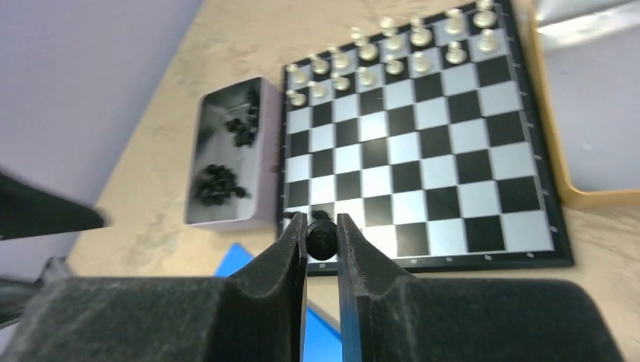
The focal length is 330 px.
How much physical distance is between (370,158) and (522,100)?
152 mm

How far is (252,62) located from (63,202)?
37.6 cm

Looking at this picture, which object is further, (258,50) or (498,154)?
(258,50)

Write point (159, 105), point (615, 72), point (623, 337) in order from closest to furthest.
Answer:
point (623, 337) → point (615, 72) → point (159, 105)

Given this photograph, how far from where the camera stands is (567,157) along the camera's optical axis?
28.1 centimetres

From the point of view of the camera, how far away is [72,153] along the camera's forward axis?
55.4 cm

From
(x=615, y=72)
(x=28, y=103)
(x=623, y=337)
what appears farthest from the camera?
(x=28, y=103)

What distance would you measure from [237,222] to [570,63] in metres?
0.372

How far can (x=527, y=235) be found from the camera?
270 millimetres

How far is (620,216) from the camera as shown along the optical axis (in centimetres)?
25.9

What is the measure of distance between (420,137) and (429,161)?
2.9cm

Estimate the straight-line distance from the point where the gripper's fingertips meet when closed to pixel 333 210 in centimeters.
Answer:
20.7

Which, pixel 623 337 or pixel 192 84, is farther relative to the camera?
pixel 192 84

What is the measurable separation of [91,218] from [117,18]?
499 mm

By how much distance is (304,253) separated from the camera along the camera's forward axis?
102mm

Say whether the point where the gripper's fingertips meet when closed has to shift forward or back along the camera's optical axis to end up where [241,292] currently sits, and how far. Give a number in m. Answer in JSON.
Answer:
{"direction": "back", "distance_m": 0.109}

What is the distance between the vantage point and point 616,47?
0.291 m

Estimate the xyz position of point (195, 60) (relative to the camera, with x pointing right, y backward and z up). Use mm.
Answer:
(-231, -578, 223)

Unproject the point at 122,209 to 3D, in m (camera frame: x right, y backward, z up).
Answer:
(-0.346, -0.553, -0.039)

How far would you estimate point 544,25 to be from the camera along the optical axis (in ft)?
1.021

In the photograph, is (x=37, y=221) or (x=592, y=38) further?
(x=592, y=38)

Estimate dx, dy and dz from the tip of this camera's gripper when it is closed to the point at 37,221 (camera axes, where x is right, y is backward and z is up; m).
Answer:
(-0.173, -0.046, -0.006)

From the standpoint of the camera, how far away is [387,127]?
0.354 metres

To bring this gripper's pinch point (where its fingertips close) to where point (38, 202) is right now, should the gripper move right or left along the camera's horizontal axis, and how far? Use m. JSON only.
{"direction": "left", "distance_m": 0.164}

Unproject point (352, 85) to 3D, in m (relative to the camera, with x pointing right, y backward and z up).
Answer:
(0.032, -0.390, 0.120)

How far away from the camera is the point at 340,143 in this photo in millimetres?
375

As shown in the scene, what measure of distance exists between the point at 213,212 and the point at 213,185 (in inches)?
1.44
